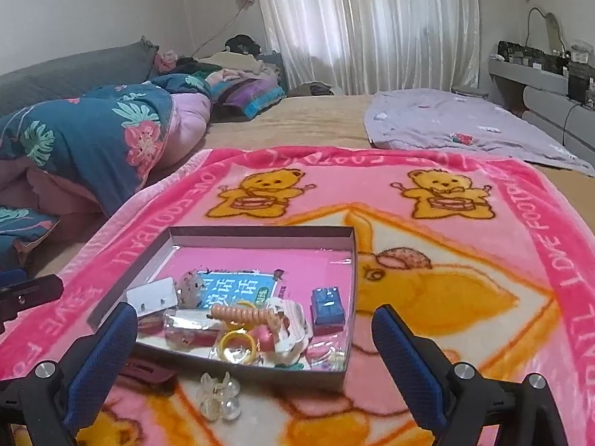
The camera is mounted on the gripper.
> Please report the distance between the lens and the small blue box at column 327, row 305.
29.7 centimeters
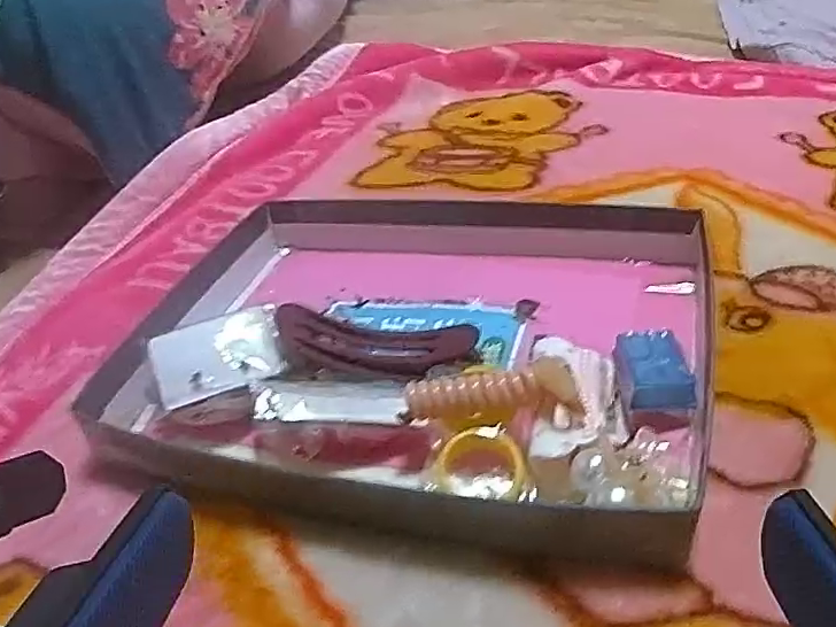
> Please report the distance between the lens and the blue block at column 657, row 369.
30.9 centimeters
